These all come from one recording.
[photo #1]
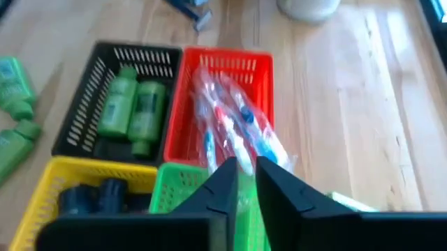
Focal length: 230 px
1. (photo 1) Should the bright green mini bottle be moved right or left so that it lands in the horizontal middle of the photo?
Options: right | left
right
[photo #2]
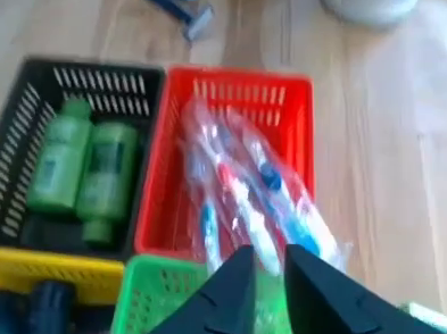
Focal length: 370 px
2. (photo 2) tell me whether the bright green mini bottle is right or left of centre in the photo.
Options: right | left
left
